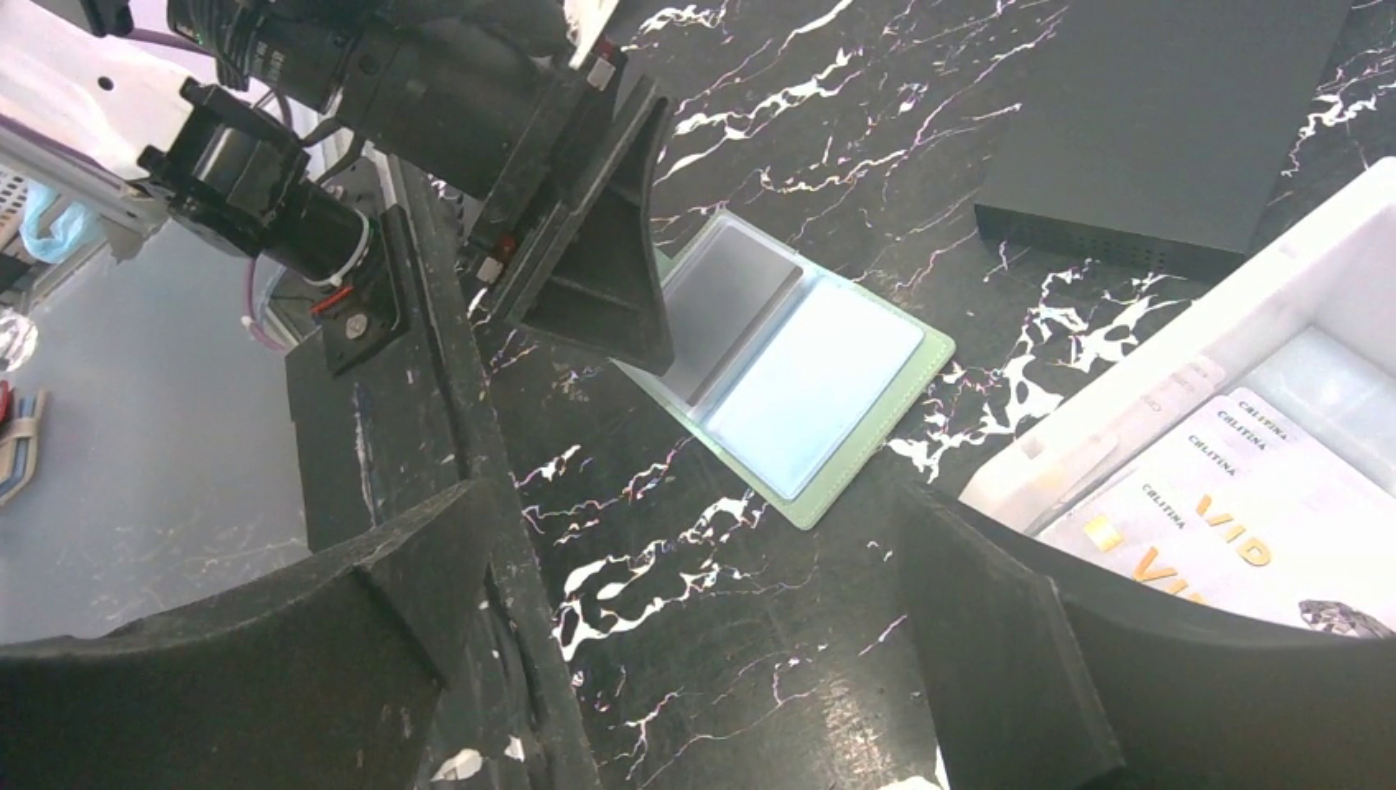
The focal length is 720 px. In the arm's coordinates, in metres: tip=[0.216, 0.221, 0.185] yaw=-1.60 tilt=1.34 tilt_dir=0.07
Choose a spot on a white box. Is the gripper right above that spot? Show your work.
White box: at (1316, 283)
Where the gripper would land: (852, 609)
Error right in the image ≈ 0.164 m
Error up in the image ≈ 0.073 m
Image right, in the arm's axes = (cos(yaw), sin(yaw)) = (cos(-1.60), sin(-1.60)) = (-0.029, -1.000)
Image up, in the arm's axes = (-sin(yaw), cos(yaw)) = (1.000, -0.029)
Move = error right × image right + error up × image up = 0.164 × (-0.029, -1.000) + 0.073 × (1.000, -0.029) = (0.068, -0.166) m
New position = tip + move = (0.216, 0.221) + (0.068, -0.166) = (0.284, 0.055) m
Distance to move = √(0.068² + (-0.166)²) = 0.179 m
Lined up (within 0.02 m)? 0.179 ≥ 0.02, so no
